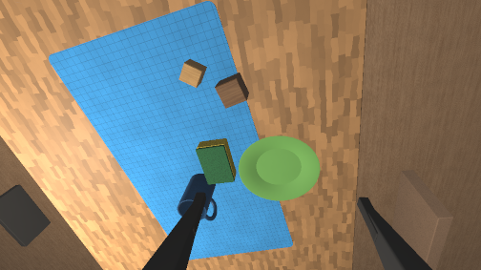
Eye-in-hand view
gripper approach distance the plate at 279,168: 32.0 centimetres.
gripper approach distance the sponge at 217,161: 29.3 centimetres.
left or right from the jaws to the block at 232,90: Left.
